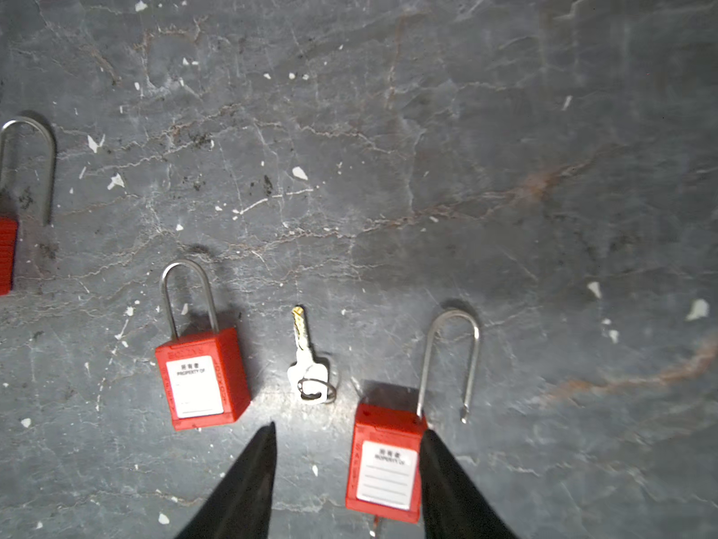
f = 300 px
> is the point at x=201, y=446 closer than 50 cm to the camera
Yes
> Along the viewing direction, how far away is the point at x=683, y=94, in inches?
It's about 5.7 in away.
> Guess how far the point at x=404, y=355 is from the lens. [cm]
Estimated at 16.9 cm.
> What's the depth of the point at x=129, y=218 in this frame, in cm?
Roughly 17.4 cm from the viewpoint.
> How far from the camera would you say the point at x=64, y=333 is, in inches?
7.4 in or so.
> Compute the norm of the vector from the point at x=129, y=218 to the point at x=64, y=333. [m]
About 0.086 m.
